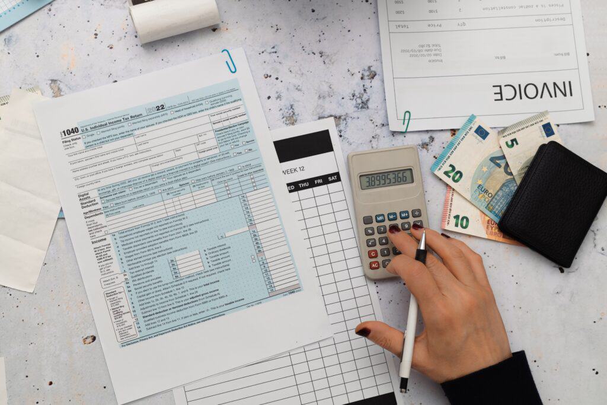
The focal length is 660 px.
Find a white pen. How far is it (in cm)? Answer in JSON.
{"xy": [411, 324], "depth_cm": 57.8}
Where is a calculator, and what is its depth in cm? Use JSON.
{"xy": [385, 202], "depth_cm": 60.8}
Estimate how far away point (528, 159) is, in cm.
62.1
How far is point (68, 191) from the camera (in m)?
0.609
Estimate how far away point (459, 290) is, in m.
0.577
